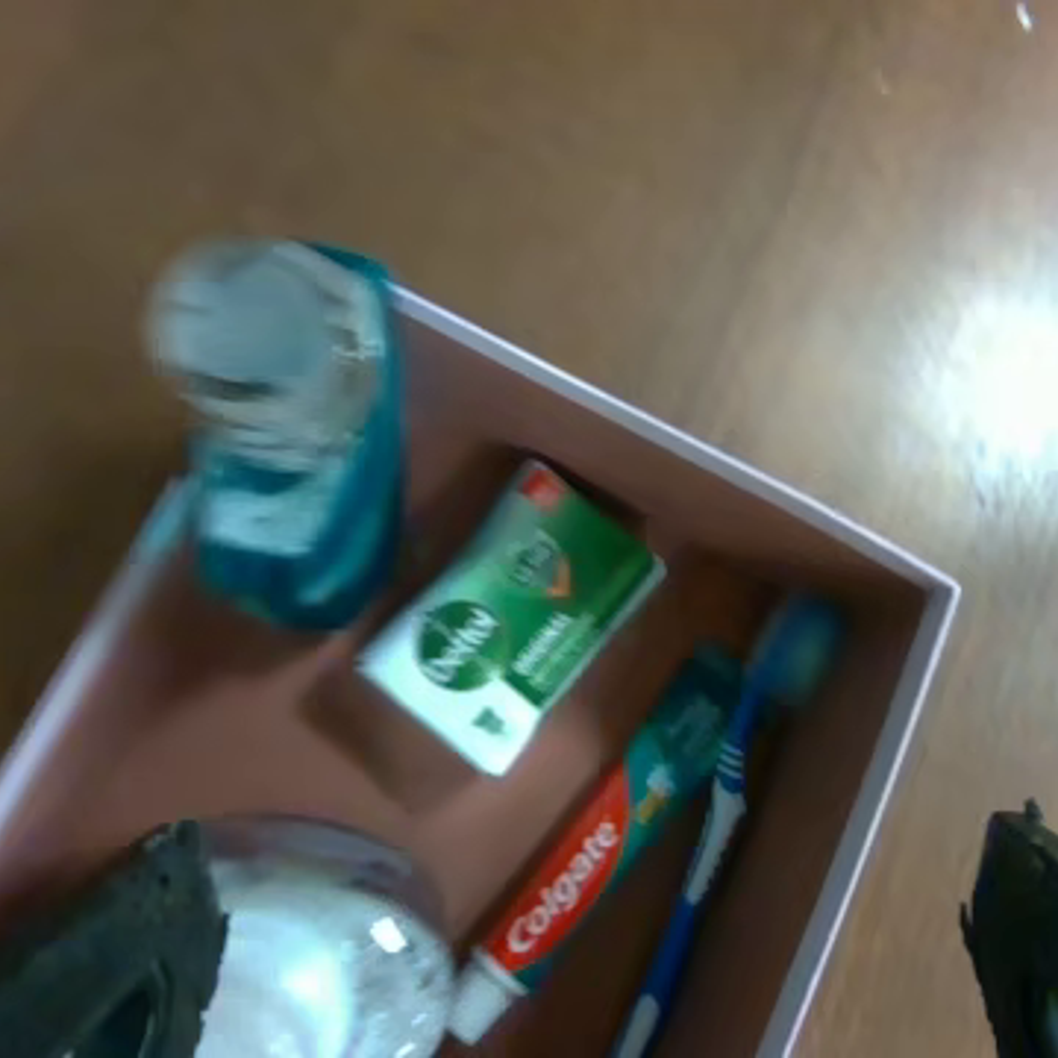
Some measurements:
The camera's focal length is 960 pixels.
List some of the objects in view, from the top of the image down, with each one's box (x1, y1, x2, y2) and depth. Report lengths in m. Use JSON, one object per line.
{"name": "blue bottle", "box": [150, 241, 403, 629], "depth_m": 0.149}
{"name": "green soap box", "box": [359, 461, 664, 776], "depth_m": 0.296}
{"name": "blue toothbrush", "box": [614, 597, 843, 1058], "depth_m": 0.321}
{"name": "red toothpaste tube", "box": [450, 649, 741, 1043], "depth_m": 0.312}
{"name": "clear plastic jar", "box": [197, 817, 456, 1058], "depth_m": 0.197}

